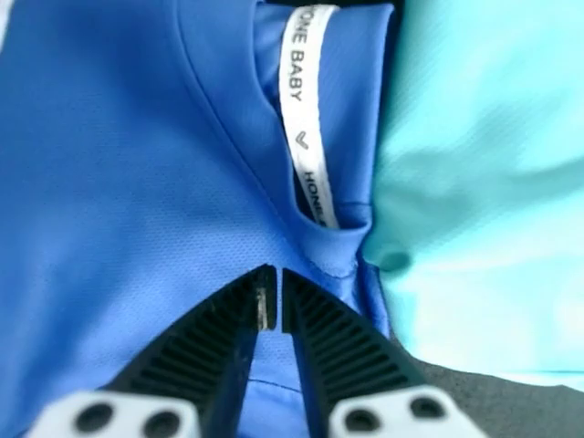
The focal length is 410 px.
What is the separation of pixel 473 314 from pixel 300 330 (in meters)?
0.05

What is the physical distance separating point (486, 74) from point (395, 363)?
0.07 m

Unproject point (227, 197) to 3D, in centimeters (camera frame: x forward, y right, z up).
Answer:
(13.2, -1.9, 0.5)

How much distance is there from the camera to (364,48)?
114 mm

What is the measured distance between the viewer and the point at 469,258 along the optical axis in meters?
0.10

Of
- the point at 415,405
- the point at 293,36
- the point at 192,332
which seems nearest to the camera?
the point at 415,405

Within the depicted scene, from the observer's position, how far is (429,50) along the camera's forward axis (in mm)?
106

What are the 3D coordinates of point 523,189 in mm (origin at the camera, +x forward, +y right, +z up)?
(100, 56, 6)

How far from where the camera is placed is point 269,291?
121mm

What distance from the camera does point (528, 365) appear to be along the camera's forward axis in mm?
115

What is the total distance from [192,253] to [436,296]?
74 mm

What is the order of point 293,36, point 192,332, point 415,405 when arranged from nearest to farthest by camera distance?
point 415,405 → point 192,332 → point 293,36

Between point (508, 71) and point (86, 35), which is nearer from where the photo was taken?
point (508, 71)

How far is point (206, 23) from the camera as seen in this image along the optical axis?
0.12m

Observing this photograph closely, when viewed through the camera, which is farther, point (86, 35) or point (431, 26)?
point (86, 35)

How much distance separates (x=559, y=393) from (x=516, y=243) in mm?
117

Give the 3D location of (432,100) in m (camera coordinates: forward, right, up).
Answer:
(0.108, 0.038, 0.029)

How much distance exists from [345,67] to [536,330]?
87 millimetres

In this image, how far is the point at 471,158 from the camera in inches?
4.20

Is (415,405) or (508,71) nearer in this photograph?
(415,405)

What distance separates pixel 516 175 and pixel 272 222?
0.07 m

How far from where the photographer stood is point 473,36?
4.08 inches

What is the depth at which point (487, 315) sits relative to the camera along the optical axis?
0.355 ft
